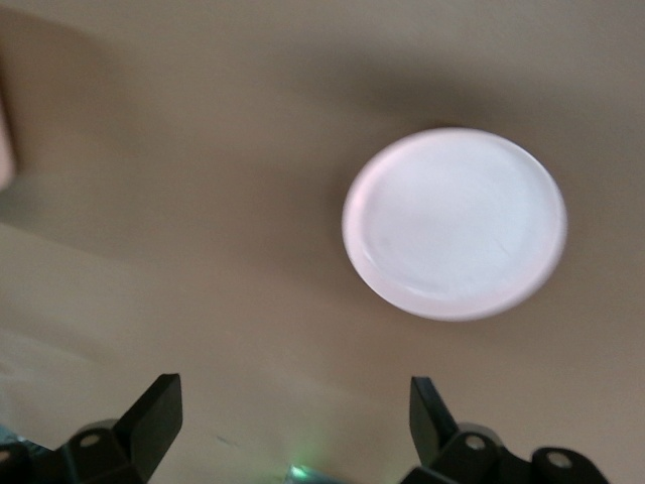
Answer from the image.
Q1. Does the pink plate measure wider than 26cm across?
(1) Yes
(2) No
A1. (2) No

